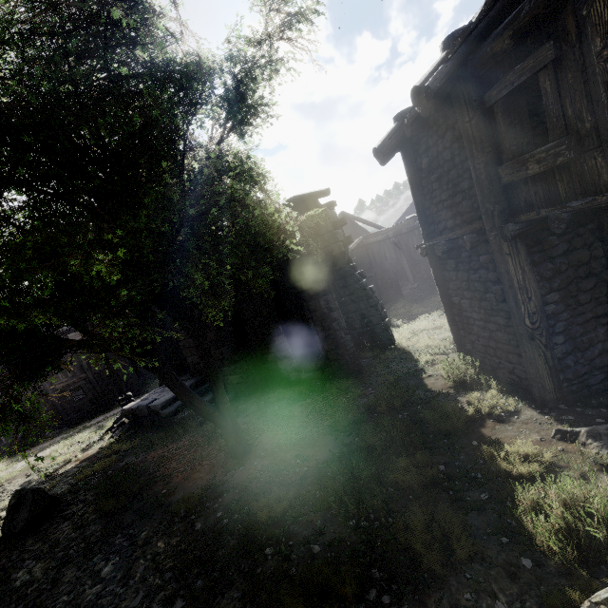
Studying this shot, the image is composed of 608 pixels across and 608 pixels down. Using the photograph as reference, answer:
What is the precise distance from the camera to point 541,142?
26.3 ft

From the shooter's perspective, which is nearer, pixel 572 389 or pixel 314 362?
pixel 572 389

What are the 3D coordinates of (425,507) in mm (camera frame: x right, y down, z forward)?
(1807, 3040, 4535)

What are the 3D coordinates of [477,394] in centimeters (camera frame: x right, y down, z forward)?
(399, 209, 699)

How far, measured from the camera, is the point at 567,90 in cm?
397

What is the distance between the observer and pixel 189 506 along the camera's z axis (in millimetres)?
6402

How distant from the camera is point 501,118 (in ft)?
16.6

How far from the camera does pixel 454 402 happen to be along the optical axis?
670 centimetres

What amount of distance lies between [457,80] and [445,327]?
35.8ft

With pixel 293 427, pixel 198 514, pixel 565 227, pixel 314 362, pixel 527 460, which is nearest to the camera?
pixel 565 227

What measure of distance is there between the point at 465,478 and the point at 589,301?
4.18 meters

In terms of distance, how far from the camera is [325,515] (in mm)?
5172

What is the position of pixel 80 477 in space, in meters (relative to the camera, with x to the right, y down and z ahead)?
(-7.11, 5.51, 9.66)

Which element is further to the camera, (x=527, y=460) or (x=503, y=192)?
(x=503, y=192)

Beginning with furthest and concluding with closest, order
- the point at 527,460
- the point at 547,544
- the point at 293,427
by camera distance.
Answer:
1. the point at 293,427
2. the point at 527,460
3. the point at 547,544

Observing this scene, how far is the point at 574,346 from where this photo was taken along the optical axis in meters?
5.84

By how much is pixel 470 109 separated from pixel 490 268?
2991 mm

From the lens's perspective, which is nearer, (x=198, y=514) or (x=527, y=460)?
(x=527, y=460)

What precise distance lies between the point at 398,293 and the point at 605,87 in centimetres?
2107

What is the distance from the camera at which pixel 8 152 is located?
4.46 m

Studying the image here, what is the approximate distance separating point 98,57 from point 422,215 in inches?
291

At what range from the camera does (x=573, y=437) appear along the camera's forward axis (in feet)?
16.2

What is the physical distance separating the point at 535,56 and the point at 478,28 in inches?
50.7
